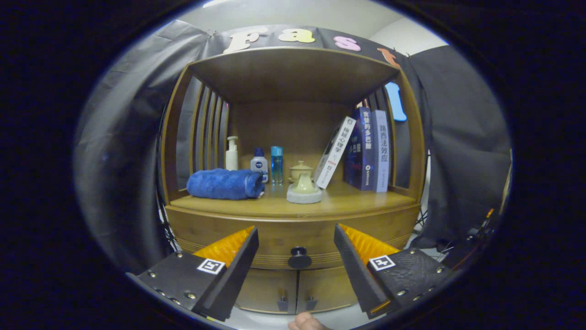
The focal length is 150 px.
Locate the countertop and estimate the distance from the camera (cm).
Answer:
(366, 202), 28.2 cm

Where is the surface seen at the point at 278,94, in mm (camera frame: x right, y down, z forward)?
(-65, -323, 484)

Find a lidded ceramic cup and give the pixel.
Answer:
(300, 172)

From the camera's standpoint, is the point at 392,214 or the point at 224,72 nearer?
the point at 392,214

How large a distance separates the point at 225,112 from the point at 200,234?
20.28 inches

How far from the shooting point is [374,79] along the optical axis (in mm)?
318

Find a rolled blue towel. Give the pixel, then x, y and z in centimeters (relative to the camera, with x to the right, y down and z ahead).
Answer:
[224,183], at (-14.9, 3.0, 28.7)

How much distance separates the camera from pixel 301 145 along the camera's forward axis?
580 millimetres

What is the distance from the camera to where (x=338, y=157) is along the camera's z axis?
1.365 feet

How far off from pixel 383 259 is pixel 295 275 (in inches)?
9.48

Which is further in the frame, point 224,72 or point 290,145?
point 290,145

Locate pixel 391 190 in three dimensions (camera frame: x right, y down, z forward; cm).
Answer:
(26.2, 6.2, 34.8)

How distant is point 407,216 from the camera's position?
23.6cm

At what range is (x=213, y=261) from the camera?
67 millimetres

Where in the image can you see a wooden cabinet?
[183, 138]

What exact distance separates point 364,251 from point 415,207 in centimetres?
24.9

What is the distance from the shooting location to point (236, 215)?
229mm

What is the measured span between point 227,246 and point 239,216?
13.5cm

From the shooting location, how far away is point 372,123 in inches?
14.22

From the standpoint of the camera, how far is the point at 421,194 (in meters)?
0.241

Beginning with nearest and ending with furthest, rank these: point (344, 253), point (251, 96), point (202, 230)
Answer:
point (344, 253) < point (202, 230) < point (251, 96)
